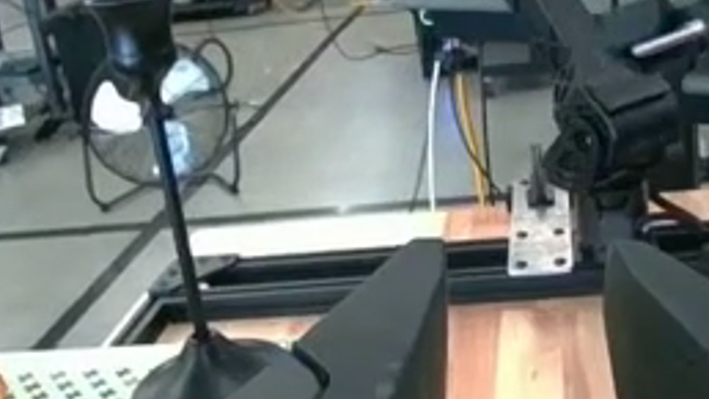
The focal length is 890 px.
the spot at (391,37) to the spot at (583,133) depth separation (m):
4.65
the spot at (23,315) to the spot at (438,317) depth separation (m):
2.71
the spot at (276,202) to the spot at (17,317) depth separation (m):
0.49
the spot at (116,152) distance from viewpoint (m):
3.63
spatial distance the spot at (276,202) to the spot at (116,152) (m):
0.76
